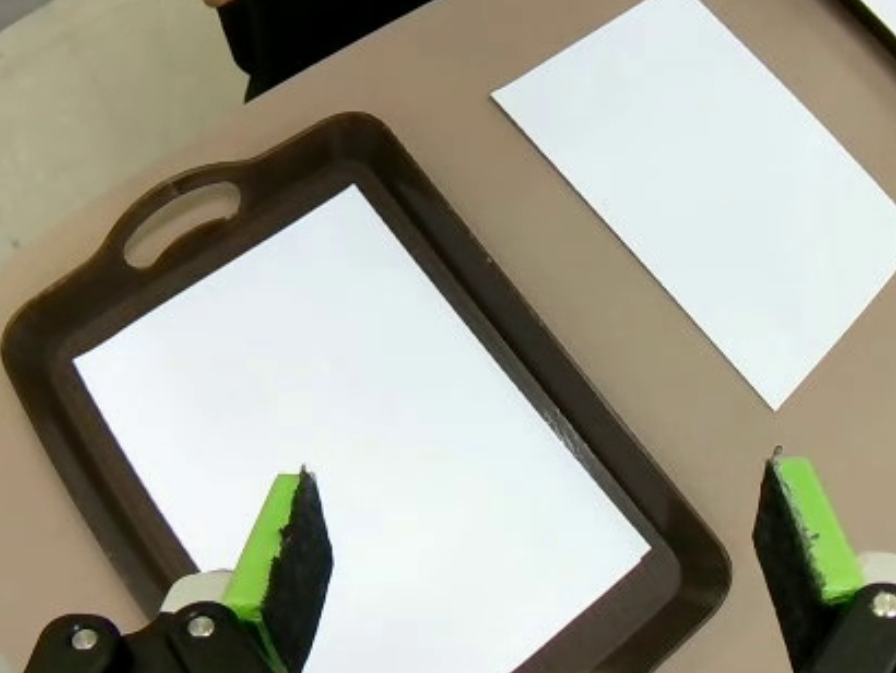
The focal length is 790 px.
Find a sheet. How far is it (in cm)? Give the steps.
Position in the image: (709, 169)
Edge pixels: (591, 37), (850, 324)
Span in pixels = sqrt((850 - 591)**2 + (324 - 37)**2) = 387 px
True span ~ 29.2 cm
Distance from the camera = focal length * true span / span in pixels = 790 * 29.2 / 387 = 59.6 cm
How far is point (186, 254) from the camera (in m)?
0.466
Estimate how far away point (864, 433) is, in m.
0.512
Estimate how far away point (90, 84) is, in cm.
144.2
